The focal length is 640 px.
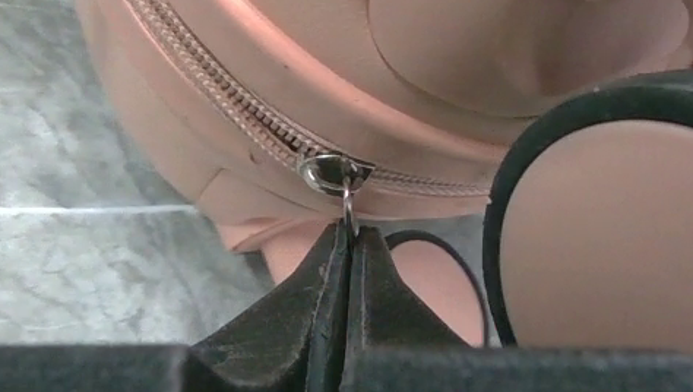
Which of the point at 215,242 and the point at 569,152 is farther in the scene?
the point at 215,242

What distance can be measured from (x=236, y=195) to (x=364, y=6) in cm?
8.0

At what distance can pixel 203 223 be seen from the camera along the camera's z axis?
230 mm

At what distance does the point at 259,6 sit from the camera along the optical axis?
4.30 inches

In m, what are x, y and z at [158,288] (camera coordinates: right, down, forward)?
(-0.063, 0.031, 0.218)

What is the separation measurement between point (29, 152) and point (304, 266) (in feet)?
0.464

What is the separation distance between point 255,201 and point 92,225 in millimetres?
76

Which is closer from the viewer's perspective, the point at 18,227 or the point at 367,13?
the point at 367,13

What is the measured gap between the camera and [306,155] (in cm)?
13.5

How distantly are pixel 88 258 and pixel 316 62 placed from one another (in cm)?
13.4

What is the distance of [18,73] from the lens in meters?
0.220

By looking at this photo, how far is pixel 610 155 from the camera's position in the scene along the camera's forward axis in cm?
7.5

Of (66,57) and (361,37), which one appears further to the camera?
(66,57)

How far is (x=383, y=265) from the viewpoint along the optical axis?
116 mm

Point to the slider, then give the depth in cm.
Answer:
[335,171], 13.7 cm

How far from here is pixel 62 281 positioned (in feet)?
0.680

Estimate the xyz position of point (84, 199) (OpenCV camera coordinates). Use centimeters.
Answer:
(-8.8, 0.1, 21.7)

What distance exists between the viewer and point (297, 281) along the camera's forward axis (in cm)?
10.8
